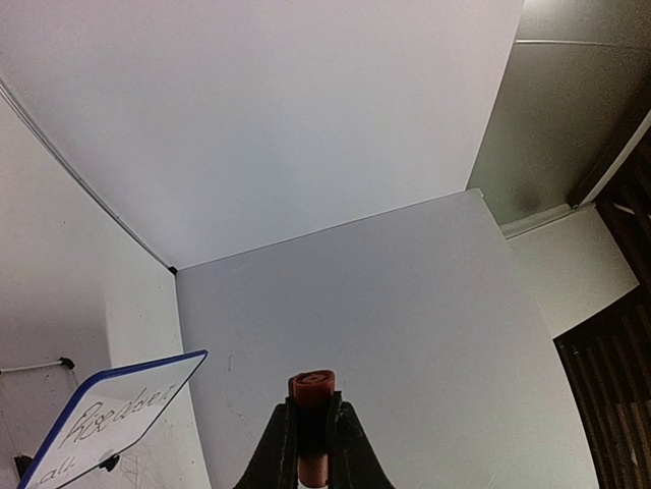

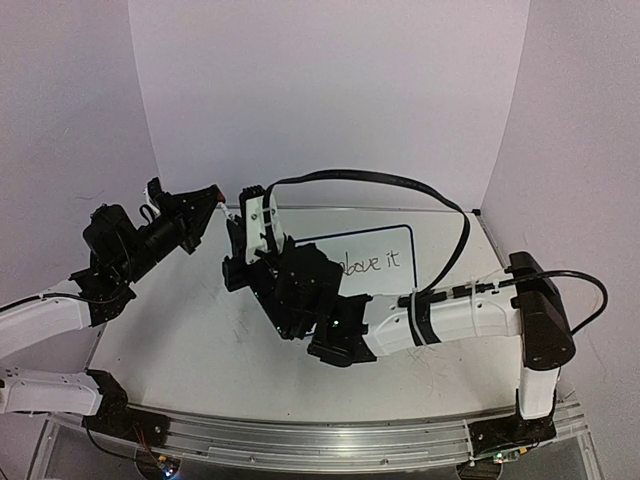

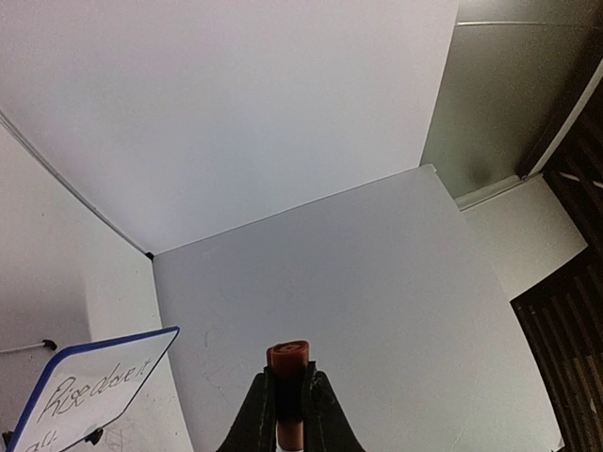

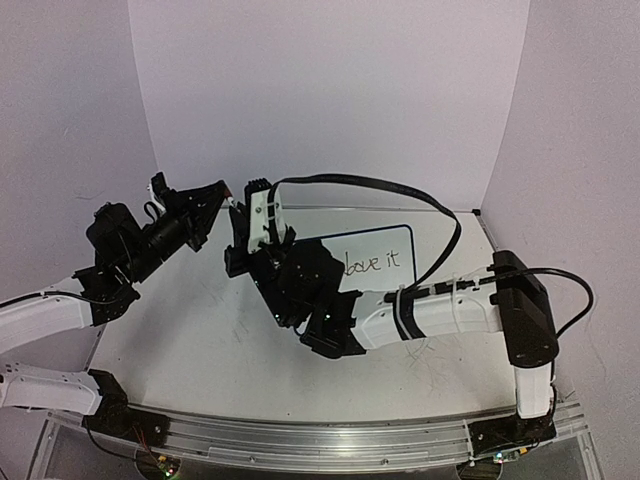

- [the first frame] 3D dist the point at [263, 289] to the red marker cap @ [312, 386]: 86.6 cm
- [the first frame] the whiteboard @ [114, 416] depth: 27.9 cm
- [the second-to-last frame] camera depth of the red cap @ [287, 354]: 8.9 cm
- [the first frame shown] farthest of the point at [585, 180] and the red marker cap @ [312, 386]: the point at [585, 180]
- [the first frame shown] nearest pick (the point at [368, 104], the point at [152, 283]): the point at [368, 104]
